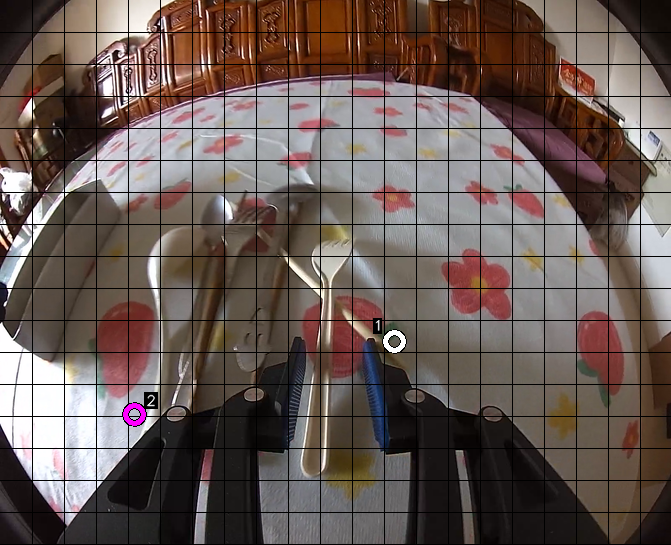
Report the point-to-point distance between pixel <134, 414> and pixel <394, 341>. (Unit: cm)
Straight line: 17.4 cm.
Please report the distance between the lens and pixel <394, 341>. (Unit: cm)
Roughly 13.9 cm.
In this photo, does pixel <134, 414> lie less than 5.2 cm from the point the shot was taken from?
no
